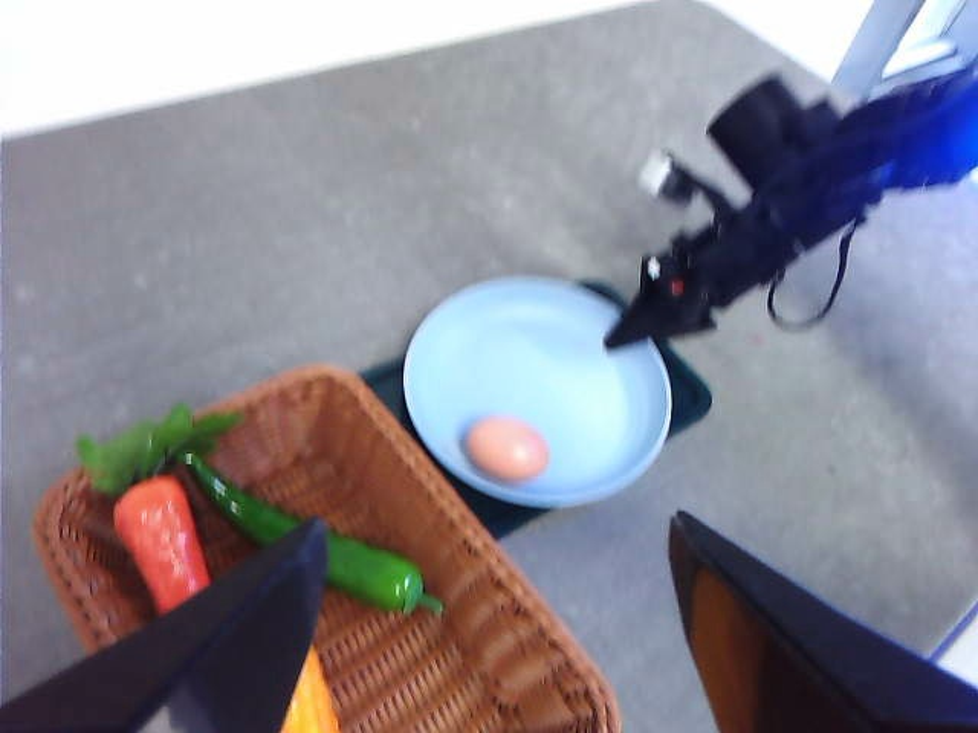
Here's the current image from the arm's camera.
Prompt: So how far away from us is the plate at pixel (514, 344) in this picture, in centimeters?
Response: 58.2 centimeters

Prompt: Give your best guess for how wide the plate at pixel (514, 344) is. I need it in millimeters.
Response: 211 millimeters

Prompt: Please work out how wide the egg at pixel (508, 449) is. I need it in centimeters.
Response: 5.8 centimeters

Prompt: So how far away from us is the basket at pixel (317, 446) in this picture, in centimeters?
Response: 47.9 centimeters

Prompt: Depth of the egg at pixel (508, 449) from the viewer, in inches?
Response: 18.7 inches

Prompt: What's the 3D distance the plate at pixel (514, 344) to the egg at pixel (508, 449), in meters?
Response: 0.130 meters

